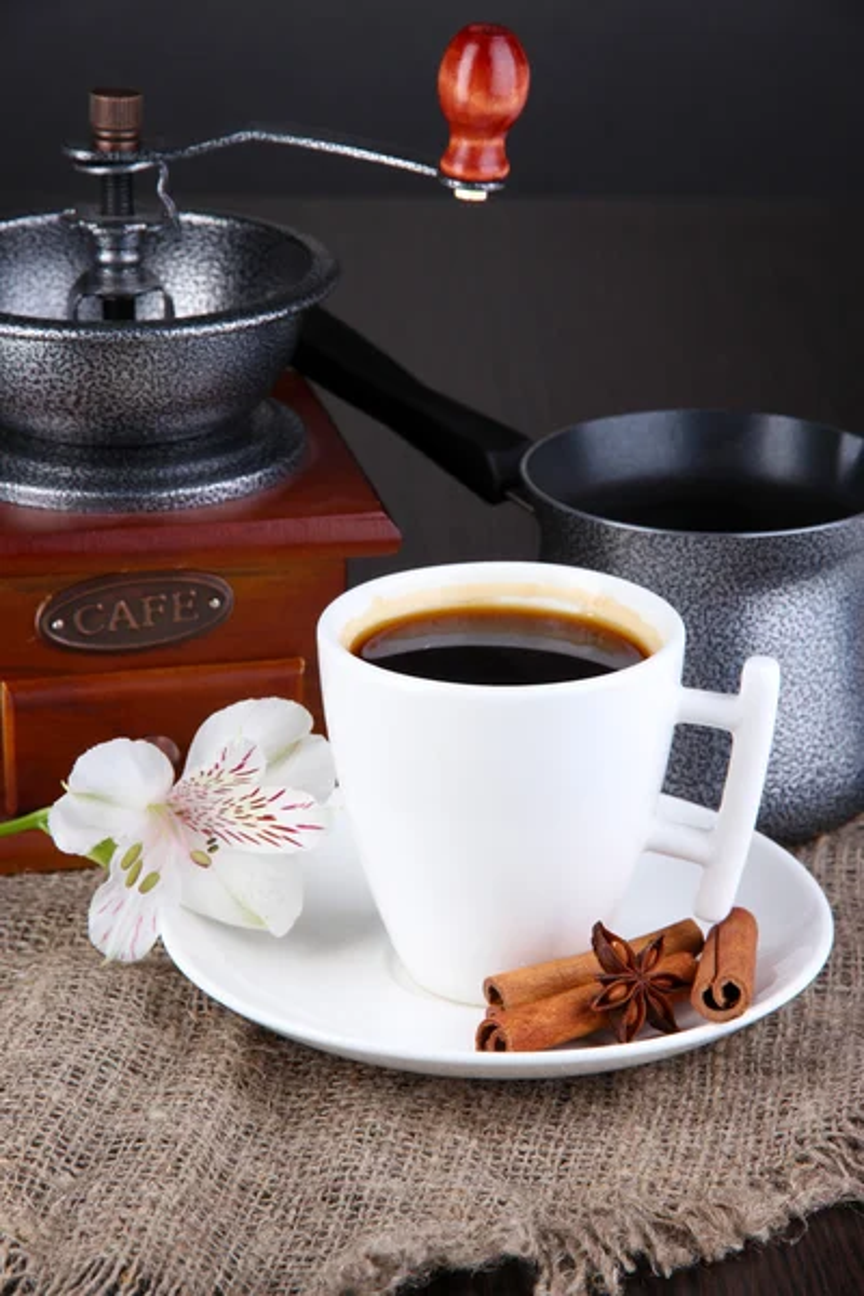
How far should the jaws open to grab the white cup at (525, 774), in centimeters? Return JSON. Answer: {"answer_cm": 8.8}
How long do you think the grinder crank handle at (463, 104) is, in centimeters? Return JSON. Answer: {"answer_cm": 11.3}
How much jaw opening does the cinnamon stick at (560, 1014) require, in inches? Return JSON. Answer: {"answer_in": 0.4}
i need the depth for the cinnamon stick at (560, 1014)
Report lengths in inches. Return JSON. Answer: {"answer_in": 26.1}
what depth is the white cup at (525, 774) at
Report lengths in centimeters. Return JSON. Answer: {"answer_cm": 65.4}
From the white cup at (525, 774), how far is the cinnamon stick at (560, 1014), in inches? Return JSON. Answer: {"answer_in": 2.1}
